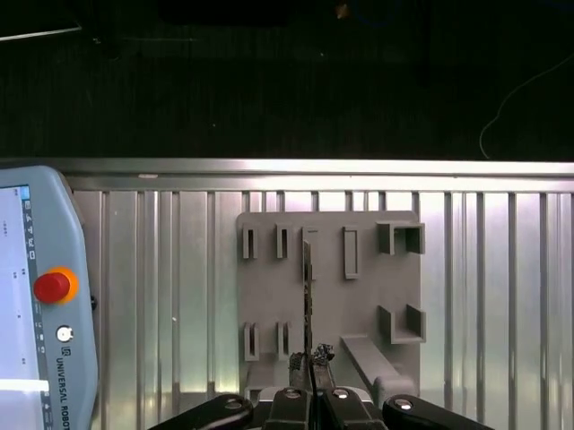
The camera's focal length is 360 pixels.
the grey holder tray near <359, 296> camera depth - 405 mm
nearer item, the spot at pixel <277, 48> vs the control pendant near <36, 323> - The control pendant near <36, 323>
distance from camera to the slatted table near <162, 296> - 402 mm
